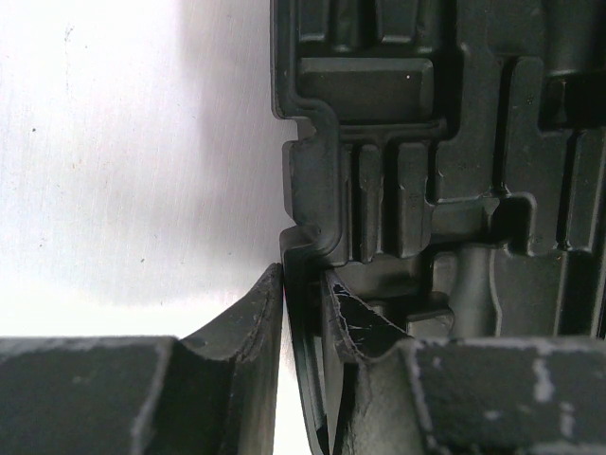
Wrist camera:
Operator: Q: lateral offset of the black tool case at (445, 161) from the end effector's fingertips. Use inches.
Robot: 2.1 right
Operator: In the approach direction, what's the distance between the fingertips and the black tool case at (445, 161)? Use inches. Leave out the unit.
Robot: 0.9
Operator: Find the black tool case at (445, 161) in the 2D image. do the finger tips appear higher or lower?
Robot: lower
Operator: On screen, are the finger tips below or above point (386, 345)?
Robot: above
